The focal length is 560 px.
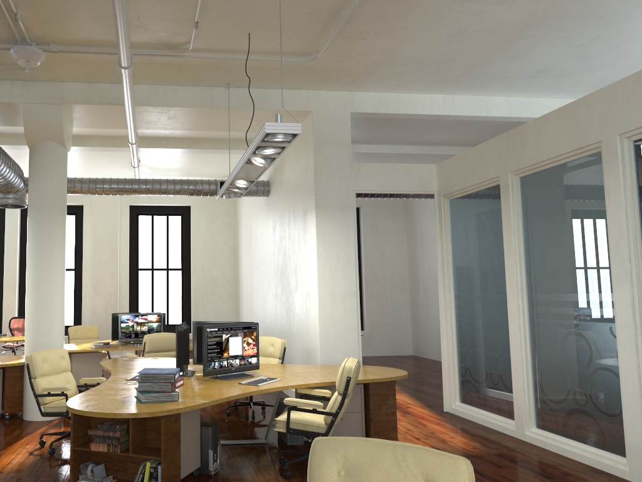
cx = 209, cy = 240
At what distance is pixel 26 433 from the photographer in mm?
6516

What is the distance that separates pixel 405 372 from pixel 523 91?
4619 millimetres

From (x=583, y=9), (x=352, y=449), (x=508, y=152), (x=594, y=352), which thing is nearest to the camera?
(x=352, y=449)

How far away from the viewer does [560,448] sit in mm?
5485

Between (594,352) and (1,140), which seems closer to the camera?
(594,352)

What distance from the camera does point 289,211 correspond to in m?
9.00

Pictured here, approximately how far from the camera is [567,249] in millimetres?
5515

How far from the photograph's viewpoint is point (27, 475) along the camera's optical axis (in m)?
4.99

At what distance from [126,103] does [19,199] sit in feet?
10.5

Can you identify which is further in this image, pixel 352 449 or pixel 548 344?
pixel 548 344

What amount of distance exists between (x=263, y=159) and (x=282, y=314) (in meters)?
4.66

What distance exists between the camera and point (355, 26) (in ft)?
19.5

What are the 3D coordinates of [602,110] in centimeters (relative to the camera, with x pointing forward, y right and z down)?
(499, 352, -117)

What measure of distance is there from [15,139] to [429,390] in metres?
8.32

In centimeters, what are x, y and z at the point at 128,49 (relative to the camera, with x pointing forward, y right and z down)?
(554, -81, -191)

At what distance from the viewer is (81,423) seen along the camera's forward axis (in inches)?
182

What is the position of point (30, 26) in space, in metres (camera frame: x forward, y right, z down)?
(5.87, -1.90, -2.27)

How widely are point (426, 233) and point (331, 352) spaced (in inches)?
306

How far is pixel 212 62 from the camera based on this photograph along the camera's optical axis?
683 centimetres

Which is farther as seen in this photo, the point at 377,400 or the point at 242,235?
the point at 242,235

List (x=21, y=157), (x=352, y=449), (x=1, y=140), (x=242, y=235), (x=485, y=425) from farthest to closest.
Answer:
1. (x=242, y=235)
2. (x=21, y=157)
3. (x=1, y=140)
4. (x=485, y=425)
5. (x=352, y=449)

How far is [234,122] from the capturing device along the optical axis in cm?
823

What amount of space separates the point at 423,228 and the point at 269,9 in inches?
395
